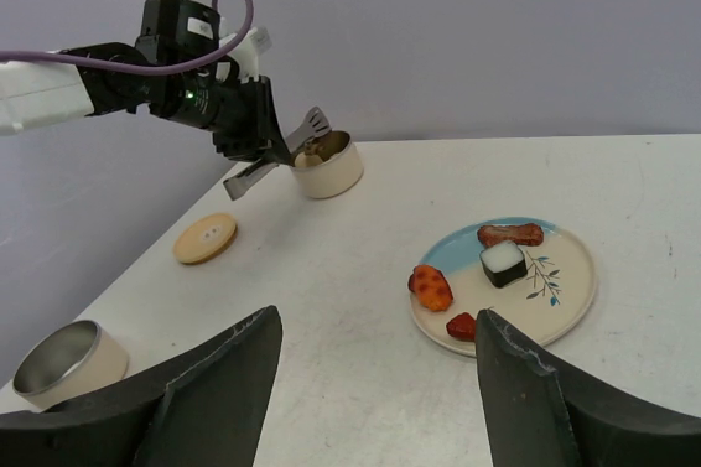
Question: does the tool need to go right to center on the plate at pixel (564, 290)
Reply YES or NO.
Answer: YES

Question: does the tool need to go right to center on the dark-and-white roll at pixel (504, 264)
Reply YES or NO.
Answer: YES

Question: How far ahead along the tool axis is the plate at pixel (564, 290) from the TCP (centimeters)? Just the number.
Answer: 22.3

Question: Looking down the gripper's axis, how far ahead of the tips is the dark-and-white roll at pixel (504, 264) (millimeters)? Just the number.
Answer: 254

